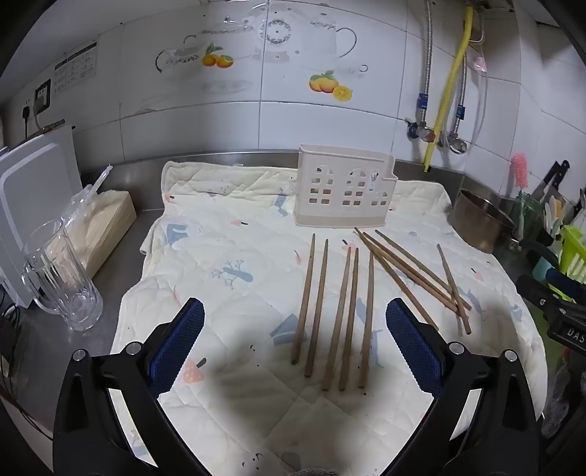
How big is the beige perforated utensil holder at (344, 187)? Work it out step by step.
Physical size ≈ 15.6 cm
Edge pixels: (342, 228), (349, 148)
Apparent size = √((349 - 342)² + (228 - 148)²) = 80 px
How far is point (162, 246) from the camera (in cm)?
32.2
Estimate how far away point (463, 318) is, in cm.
24.3
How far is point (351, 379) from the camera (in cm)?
19.1
